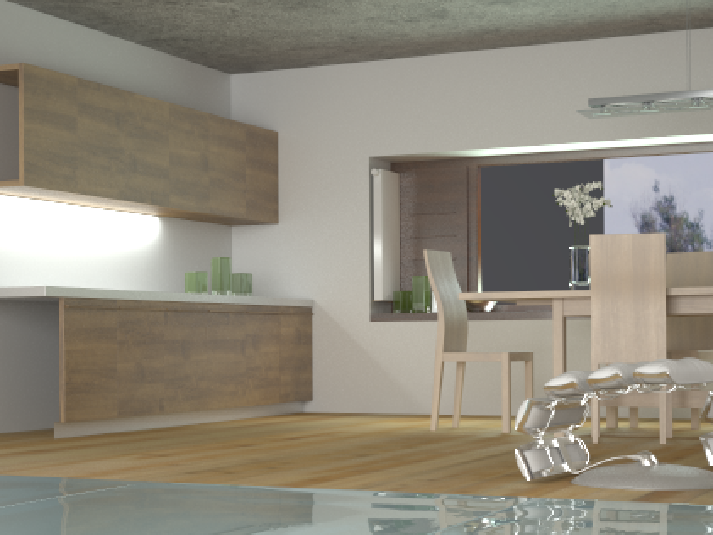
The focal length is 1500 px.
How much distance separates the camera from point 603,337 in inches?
293

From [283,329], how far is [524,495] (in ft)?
17.7

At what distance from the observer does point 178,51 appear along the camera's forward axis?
10061mm

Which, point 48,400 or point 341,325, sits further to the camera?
point 341,325

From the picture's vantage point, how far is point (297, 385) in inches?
408

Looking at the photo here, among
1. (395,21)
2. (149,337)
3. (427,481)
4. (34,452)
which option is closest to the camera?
(427,481)

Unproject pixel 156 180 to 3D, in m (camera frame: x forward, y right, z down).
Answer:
(9.21, -1.23, -0.54)

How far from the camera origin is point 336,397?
415 inches

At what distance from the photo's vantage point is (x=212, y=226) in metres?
10.6

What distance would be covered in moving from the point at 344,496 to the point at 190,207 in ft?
16.3

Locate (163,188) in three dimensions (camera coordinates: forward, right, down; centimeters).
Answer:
(929, -120, -49)

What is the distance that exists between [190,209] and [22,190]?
160 cm

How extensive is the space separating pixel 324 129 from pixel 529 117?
1484 millimetres

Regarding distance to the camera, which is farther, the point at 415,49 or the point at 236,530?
the point at 415,49

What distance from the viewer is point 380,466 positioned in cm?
604

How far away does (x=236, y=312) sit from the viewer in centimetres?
957

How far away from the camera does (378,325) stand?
1043cm

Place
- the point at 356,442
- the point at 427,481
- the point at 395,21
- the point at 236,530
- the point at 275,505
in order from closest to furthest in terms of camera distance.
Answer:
the point at 236,530 → the point at 275,505 → the point at 427,481 → the point at 356,442 → the point at 395,21

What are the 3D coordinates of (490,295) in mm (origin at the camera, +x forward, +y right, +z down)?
(7874, 692, 148)

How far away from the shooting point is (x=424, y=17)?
9.17 m

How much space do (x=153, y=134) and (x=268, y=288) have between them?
6.42 feet

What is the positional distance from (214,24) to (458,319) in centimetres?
238

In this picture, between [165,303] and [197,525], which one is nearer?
[197,525]
